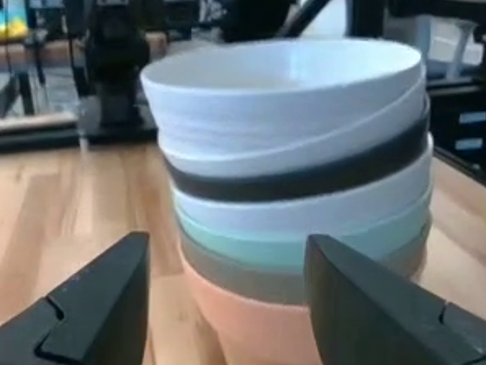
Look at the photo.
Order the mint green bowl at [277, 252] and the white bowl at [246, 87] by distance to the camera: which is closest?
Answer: mint green bowl
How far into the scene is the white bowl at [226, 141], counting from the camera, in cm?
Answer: 24.6
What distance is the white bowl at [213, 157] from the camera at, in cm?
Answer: 25.2
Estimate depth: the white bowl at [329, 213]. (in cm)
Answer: 24.8
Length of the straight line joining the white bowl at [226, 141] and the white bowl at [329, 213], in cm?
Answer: 5.9
